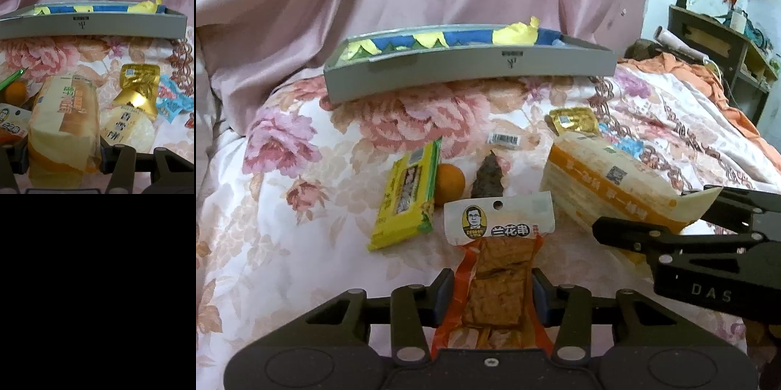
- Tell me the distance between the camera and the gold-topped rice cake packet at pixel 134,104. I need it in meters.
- about 0.236 metres
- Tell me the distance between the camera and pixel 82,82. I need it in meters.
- about 0.142 metres
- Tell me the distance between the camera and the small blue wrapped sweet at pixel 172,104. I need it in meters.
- about 0.239 metres
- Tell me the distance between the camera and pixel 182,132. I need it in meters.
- about 0.211 metres
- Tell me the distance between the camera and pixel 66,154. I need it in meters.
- about 0.099 metres
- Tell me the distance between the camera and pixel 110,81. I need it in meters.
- about 0.293 metres
